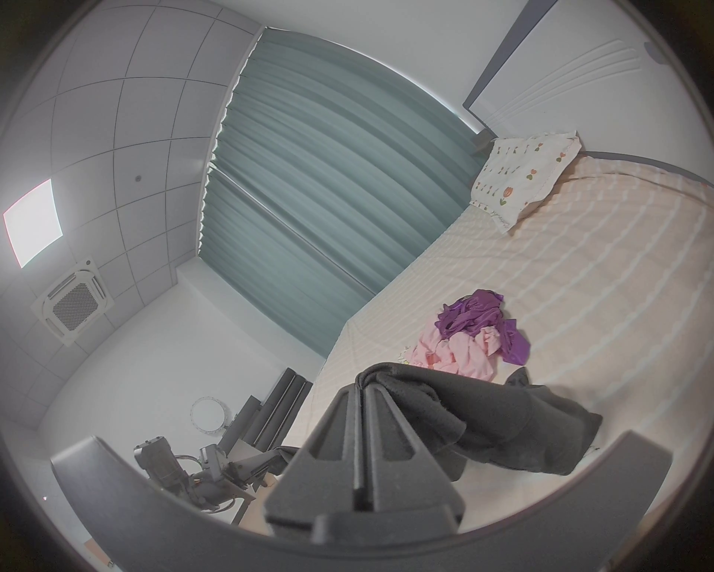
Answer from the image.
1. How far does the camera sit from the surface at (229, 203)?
198.8 cm.
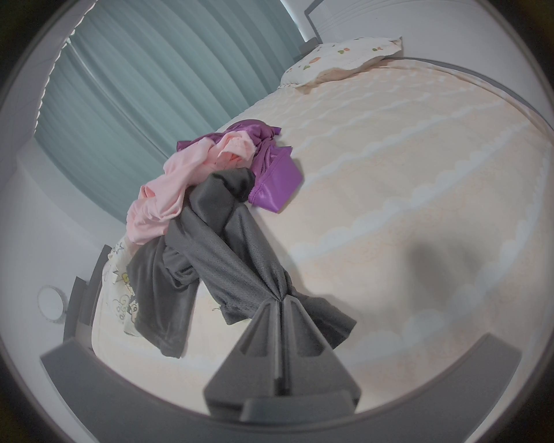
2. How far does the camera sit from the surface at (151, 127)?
103.8 cm.
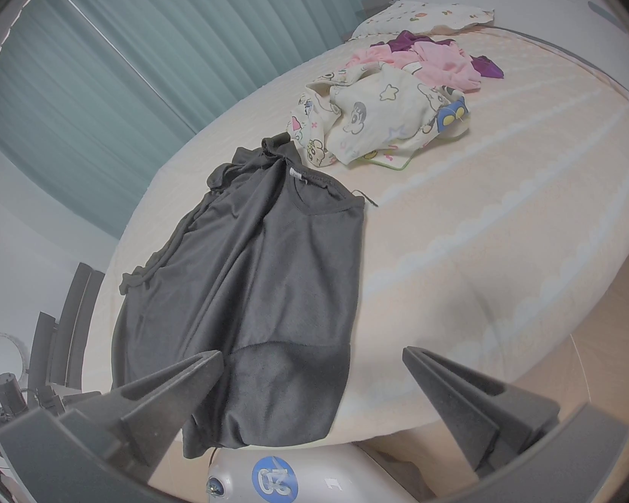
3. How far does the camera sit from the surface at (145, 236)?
47.2 cm.
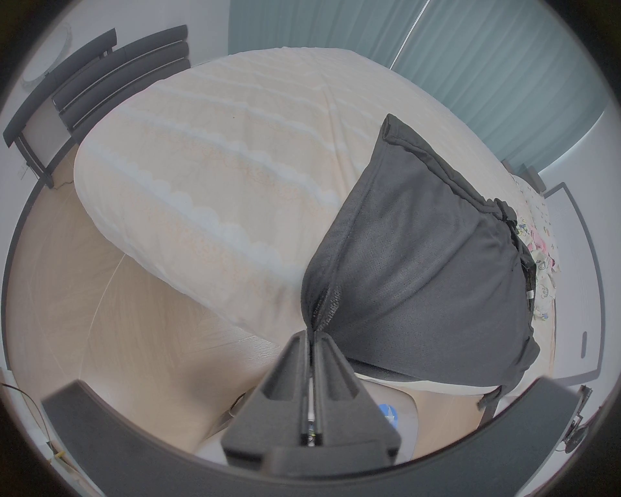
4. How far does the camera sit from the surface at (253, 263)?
11.5 cm.
